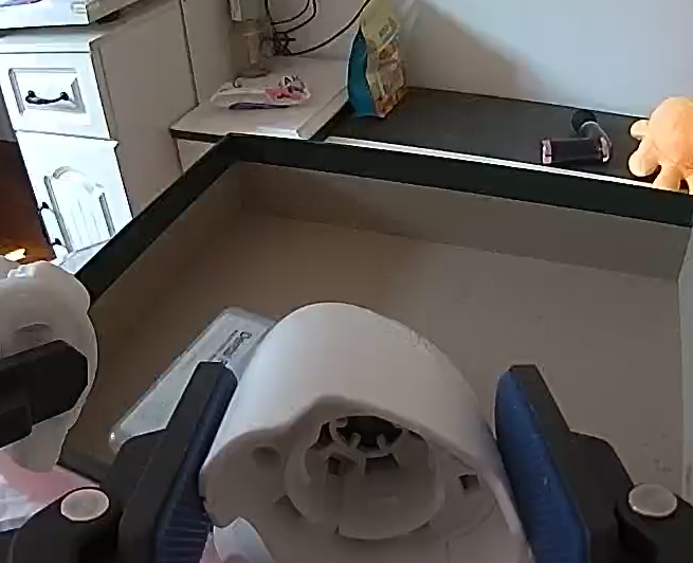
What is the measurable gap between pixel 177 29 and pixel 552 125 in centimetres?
76.3

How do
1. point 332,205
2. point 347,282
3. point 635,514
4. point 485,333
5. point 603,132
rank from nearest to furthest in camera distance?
point 635,514
point 485,333
point 347,282
point 332,205
point 603,132

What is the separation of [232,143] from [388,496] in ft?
1.049

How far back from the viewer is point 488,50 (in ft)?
4.223

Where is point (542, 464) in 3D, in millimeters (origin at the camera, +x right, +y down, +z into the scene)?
(27, 26, 87)

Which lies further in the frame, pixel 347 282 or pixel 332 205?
pixel 332 205

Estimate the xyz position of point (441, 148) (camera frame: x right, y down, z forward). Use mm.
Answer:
(172, -238, 1150)

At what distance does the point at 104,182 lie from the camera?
1.172 meters

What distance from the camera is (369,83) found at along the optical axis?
122.6 centimetres

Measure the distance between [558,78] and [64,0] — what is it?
0.989 m

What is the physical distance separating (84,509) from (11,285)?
9.2 cm

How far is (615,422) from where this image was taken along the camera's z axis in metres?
0.267

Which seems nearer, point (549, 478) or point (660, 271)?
point (549, 478)

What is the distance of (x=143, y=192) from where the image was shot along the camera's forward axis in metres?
1.210

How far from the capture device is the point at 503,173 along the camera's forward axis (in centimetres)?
34.0

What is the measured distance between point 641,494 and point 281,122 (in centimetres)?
115.5

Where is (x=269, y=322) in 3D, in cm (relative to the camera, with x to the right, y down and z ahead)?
(-3.4, 1.8, 28.5)

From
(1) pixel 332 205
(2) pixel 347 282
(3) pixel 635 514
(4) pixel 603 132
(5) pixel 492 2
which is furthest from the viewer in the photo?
(5) pixel 492 2

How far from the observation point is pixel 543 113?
4.094 ft

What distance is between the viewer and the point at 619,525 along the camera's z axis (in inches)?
2.90

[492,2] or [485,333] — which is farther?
[492,2]

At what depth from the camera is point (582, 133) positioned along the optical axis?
3.652 ft

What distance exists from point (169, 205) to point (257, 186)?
72 mm
